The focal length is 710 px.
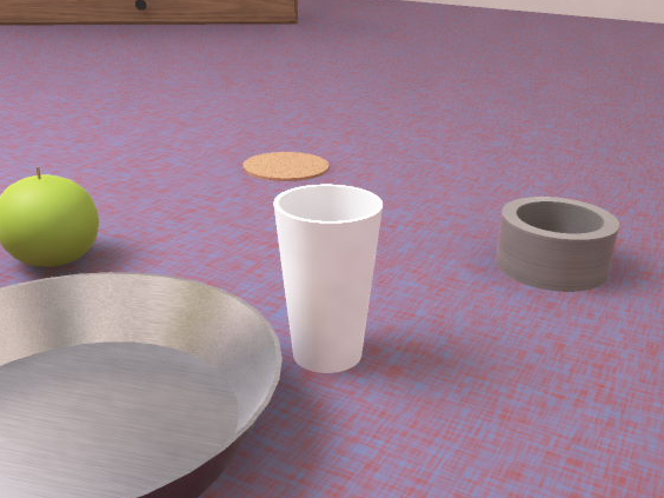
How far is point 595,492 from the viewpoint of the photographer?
372 millimetres

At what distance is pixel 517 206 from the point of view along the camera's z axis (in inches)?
24.96

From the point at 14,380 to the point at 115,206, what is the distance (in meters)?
0.318

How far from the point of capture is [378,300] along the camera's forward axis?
57.0cm

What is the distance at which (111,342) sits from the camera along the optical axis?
50.4 cm

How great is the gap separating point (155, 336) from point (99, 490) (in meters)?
0.146

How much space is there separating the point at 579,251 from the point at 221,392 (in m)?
0.312

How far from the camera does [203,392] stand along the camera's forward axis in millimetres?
450

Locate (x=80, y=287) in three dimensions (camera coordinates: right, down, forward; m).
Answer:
(-0.175, 0.027, 0.506)

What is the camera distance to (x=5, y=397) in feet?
1.462

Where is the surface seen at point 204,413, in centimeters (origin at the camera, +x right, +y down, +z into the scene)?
(-7.7, 10.0, 43.0)

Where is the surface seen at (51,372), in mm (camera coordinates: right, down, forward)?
(-182, 81, 470)

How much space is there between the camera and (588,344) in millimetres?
511

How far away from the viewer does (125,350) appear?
0.495 m

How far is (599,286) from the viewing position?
596mm
